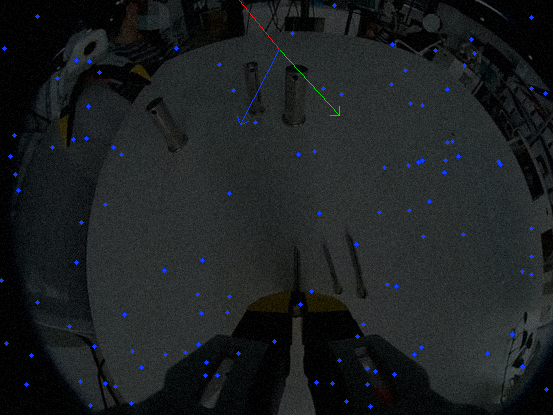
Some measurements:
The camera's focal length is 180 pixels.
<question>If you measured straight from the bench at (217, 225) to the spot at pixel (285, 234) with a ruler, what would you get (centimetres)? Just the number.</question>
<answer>6</answer>
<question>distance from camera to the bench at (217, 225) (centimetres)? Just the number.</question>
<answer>14</answer>
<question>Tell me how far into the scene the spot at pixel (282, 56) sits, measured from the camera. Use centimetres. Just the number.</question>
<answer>26</answer>
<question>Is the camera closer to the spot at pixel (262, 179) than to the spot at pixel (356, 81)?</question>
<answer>Yes</answer>
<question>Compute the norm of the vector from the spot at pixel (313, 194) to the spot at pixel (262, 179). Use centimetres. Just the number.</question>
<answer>5</answer>
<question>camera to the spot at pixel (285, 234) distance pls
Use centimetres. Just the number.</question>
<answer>14</answer>
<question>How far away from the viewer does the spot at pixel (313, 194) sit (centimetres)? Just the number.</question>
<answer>15</answer>
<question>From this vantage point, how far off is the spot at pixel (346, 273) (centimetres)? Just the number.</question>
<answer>13</answer>
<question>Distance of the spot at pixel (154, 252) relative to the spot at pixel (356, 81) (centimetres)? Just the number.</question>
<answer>35</answer>
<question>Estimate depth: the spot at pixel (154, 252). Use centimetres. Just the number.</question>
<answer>13</answer>
